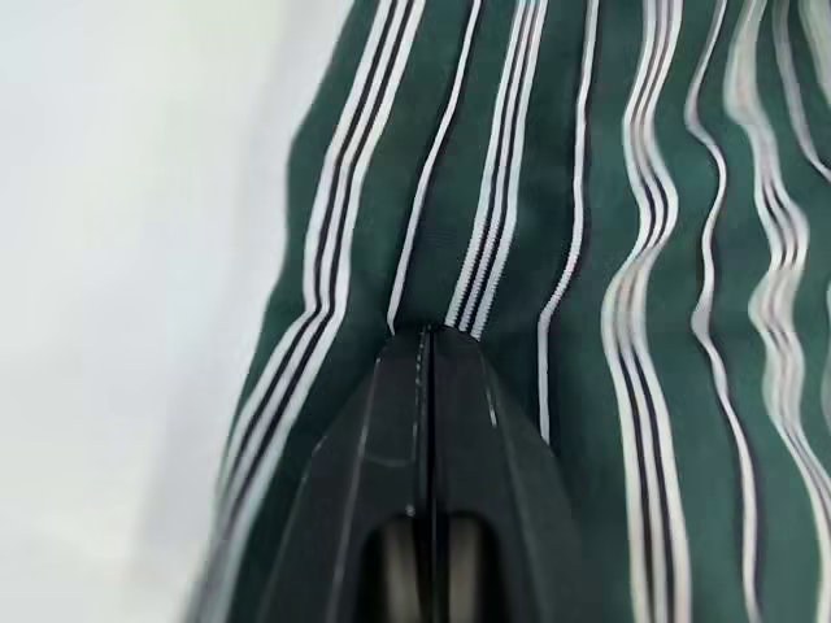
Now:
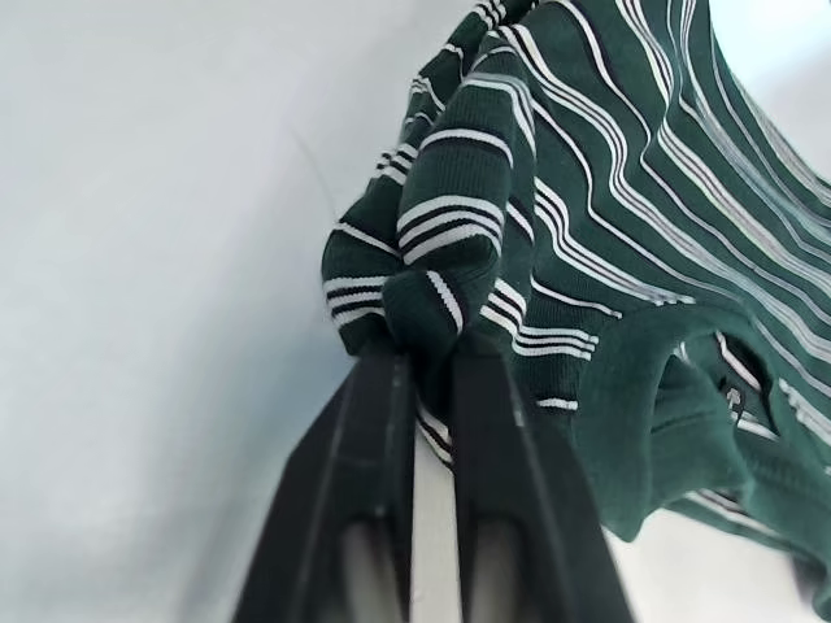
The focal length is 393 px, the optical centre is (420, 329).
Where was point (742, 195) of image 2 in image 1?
out of view
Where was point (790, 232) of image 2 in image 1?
out of view
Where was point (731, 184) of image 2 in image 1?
out of view
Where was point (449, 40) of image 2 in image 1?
out of view
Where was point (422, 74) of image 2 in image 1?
out of view
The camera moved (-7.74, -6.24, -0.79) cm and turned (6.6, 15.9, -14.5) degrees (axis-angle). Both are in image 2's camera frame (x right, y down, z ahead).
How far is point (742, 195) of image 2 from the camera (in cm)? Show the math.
In image 1: out of view, so can't triangulate
Depth by eye: about 23.1 cm
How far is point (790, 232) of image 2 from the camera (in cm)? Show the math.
In image 1: out of view, so can't triangulate
Depth by eye: about 24.2 cm
